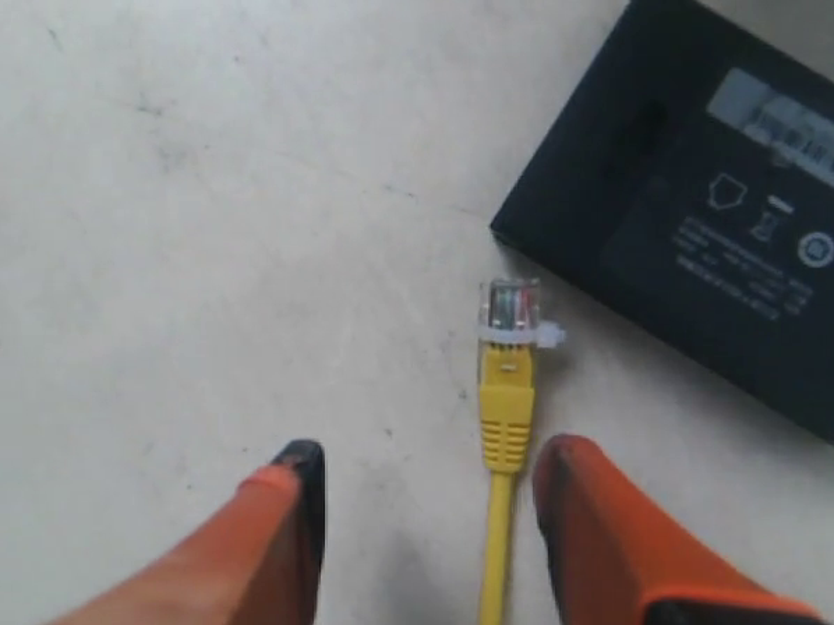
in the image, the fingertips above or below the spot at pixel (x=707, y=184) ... below
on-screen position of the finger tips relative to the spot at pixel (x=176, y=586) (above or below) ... above
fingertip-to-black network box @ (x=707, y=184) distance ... 0.070 metres
